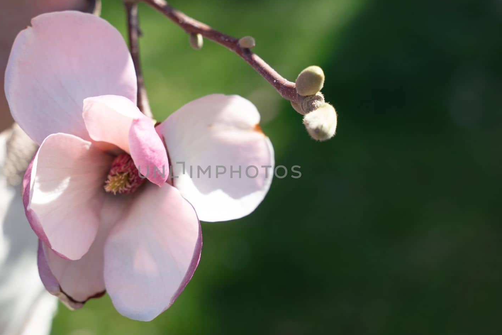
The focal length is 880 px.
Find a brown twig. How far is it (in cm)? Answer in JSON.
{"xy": [135, 54], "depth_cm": 32.2}
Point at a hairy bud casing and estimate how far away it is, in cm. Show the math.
Position in the image: (321, 122)
Edges: (314, 139), (328, 104)
Size in pixels = √((328 − 314)² + (139 − 104)²) = 38 px
Actual size ≈ 1.0 cm
Depth = focal length × actual size / size in pixels = 880 × 1.0 / 38 = 23.2 cm
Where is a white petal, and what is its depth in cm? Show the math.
Position in the image: (152, 251)
Edges: (132, 317), (170, 186)
Size in pixels = √((170 − 132)² + (317 − 186)²) = 136 px
Actual size ≈ 4.4 cm
Depth = focal length × actual size / size in pixels = 880 × 4.4 / 136 = 28.5 cm
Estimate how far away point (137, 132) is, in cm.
26.1
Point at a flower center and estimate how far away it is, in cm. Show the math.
Position in the image: (123, 176)
Edges: (118, 193), (129, 154)
Size in pixels = √((129 − 118)² + (193 − 154)²) = 41 px
Actual size ≈ 1.4 cm
Depth = focal length × actual size / size in pixels = 880 × 1.4 / 41 = 30.0 cm
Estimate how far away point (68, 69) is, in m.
0.285
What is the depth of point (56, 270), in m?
0.284
